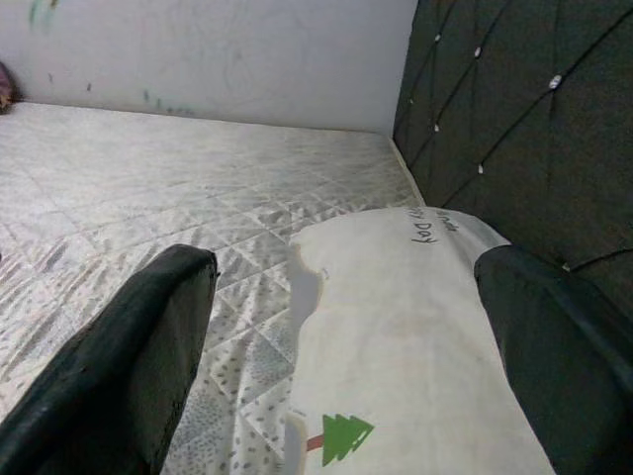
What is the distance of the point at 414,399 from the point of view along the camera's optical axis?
32.7 cm

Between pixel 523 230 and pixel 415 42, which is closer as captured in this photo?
pixel 523 230

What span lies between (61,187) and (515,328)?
991mm

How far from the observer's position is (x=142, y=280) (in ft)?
0.242

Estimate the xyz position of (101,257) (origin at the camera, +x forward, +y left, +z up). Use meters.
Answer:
(0.684, 0.367, -0.041)

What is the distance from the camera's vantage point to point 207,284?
0.309 ft

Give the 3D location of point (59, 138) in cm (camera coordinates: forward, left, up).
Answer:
(109.7, 70.2, 26.2)

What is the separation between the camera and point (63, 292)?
60.7cm

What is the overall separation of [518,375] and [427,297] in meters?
0.336

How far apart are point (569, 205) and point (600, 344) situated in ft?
1.567

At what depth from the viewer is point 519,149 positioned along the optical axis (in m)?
0.580

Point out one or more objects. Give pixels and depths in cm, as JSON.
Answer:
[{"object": "white pillow", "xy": [406, 316], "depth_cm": 39.8}]

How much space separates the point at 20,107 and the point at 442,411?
1510 millimetres

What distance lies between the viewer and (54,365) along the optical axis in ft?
0.184

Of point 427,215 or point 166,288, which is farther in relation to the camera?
point 427,215

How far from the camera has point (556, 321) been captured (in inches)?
2.86

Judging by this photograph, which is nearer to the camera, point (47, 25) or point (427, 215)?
point (427, 215)

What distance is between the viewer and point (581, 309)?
0.069 m
